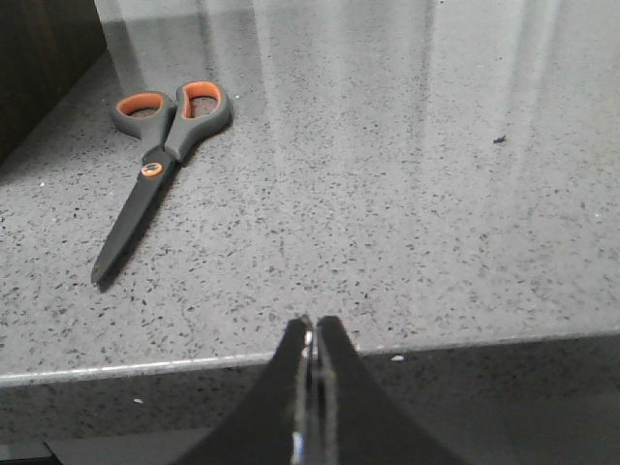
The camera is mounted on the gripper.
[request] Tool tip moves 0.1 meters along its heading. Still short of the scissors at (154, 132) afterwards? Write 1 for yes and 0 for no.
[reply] 1
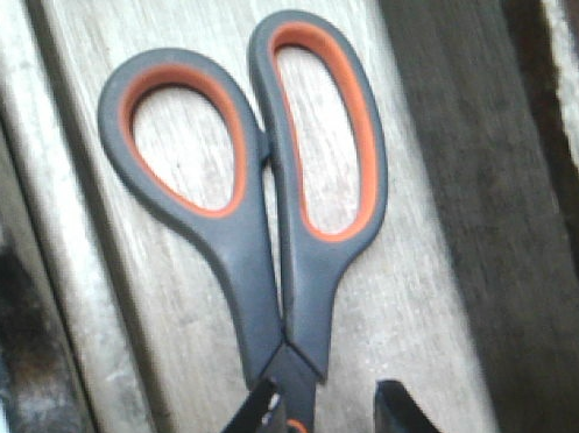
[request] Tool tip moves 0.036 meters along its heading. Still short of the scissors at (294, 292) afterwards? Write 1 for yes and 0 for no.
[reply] 1
